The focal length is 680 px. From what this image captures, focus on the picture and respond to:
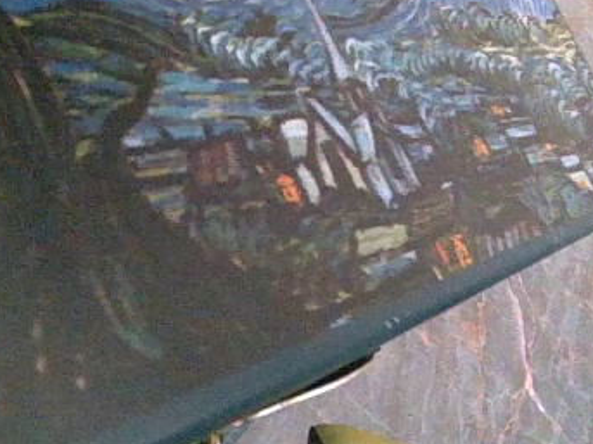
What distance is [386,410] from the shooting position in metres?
0.17

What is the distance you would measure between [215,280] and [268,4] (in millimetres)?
33

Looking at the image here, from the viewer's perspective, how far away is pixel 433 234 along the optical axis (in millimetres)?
73

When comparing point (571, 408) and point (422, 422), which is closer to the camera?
point (422, 422)

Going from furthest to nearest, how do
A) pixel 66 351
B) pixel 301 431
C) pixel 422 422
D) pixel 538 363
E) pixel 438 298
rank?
pixel 538 363 → pixel 422 422 → pixel 301 431 → pixel 438 298 → pixel 66 351

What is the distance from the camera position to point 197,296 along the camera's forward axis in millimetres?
53

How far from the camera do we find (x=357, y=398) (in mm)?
165

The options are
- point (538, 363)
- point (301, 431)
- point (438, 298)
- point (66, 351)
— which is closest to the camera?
point (66, 351)

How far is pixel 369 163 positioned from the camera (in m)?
0.07

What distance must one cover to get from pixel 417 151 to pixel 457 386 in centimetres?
13.1

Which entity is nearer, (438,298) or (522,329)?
(438,298)

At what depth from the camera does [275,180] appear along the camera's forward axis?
6.3 centimetres

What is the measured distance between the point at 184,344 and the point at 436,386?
0.15 metres

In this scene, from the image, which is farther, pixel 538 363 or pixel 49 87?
pixel 538 363

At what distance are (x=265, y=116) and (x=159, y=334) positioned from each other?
0.03 metres

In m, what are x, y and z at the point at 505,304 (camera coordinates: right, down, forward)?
(0.065, 0.026, 0.228)

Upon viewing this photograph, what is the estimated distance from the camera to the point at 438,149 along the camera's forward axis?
80 millimetres

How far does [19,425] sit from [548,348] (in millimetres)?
220

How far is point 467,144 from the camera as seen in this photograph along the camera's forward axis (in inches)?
3.30

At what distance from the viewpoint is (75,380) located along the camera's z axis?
0.04 m

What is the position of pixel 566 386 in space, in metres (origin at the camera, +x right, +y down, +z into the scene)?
(0.086, 0.053, 0.234)

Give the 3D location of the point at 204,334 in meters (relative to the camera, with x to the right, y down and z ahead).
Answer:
(-0.007, 0.009, 0.052)

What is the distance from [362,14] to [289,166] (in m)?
0.03
